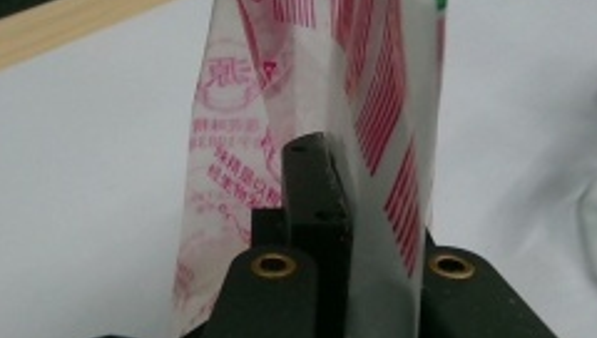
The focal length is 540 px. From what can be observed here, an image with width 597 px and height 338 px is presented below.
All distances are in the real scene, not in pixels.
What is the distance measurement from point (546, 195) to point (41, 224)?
0.290 metres

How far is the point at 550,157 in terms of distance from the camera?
1.172 ft

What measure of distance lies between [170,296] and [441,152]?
0.192m

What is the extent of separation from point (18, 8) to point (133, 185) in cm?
172.9

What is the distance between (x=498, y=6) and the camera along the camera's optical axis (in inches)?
19.68

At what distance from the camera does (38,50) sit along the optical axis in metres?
0.412

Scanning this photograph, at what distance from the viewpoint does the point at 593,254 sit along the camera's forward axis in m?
0.300

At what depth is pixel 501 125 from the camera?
14.79 inches

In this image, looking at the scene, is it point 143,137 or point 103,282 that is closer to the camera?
point 103,282

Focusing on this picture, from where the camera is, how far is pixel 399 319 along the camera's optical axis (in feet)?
0.228

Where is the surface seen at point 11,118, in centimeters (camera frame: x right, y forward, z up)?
(-18.1, 33.2, 3.2)

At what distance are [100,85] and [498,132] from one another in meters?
0.274

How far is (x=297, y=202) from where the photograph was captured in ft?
0.299

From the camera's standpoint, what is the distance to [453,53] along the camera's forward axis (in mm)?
436

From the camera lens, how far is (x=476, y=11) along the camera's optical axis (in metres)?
0.488

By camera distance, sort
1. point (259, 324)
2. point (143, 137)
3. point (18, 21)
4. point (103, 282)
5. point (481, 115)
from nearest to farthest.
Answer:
point (259, 324) < point (103, 282) < point (143, 137) < point (481, 115) < point (18, 21)

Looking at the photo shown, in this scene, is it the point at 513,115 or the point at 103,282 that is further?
the point at 513,115

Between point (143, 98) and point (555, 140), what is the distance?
28.1 cm

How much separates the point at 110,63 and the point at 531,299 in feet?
1.007

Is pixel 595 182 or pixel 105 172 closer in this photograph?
pixel 105 172

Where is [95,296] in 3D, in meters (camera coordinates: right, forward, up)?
(-0.096, 0.255, -0.061)

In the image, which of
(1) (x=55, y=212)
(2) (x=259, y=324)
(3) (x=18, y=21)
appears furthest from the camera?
(3) (x=18, y=21)

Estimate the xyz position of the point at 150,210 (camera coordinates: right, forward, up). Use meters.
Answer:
(-0.081, 0.295, -0.022)
